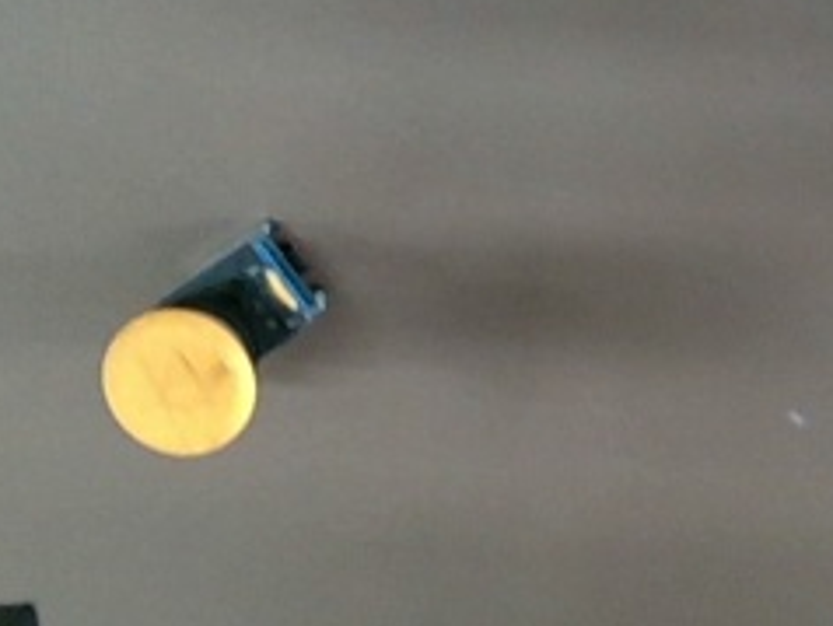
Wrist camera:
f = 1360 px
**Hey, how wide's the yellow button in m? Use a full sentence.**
For the yellow button, the width is 0.038 m.

